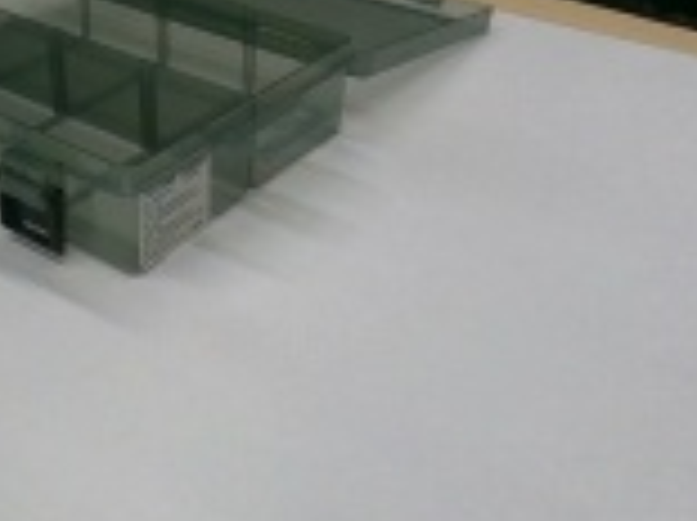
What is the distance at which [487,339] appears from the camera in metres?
0.298

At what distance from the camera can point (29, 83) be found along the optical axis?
1.279ft

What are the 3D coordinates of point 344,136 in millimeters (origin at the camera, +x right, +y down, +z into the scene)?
(-2, -50, 392)

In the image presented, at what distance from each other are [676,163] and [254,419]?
0.710ft

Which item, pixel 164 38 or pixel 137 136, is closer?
pixel 137 136

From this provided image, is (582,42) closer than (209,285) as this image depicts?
No

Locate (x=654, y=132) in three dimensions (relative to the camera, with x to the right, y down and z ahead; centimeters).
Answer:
(12.5, -5.4, 41.3)

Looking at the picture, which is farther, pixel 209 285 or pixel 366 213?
pixel 366 213

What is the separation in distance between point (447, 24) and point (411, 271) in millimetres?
180

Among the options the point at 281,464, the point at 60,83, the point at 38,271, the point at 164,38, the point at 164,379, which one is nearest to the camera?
the point at 281,464

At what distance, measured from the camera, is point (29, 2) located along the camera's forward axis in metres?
0.454

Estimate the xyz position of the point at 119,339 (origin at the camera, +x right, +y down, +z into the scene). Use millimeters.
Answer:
(-67, 23, 285)

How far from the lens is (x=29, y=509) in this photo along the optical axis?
9.16 inches

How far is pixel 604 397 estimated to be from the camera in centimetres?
28.2

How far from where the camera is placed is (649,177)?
1.257 feet

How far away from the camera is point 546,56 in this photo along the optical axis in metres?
0.467

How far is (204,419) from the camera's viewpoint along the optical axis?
262 mm

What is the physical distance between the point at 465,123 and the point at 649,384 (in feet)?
0.512

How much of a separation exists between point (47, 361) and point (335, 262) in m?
0.098

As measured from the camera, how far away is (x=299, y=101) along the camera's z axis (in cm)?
34.6

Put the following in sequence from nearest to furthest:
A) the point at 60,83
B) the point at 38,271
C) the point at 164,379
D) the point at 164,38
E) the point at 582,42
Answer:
the point at 164,379
the point at 38,271
the point at 60,83
the point at 164,38
the point at 582,42

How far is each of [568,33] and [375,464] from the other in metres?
0.308
